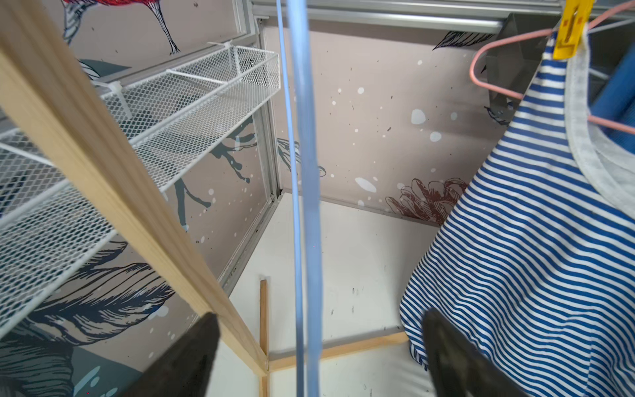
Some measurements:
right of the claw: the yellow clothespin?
Yes
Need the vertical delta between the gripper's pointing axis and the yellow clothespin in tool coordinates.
0.125 m up
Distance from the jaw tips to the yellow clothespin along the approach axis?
Roughly 0.142 m
